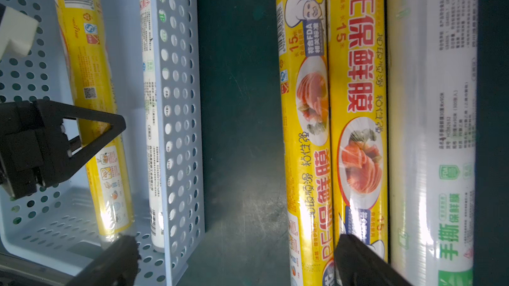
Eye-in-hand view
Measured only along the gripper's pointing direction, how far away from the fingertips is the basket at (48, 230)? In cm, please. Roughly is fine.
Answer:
Approximately 13 cm.
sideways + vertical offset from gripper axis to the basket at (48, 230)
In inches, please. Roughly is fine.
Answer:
It's 10 in left and 6 in down.
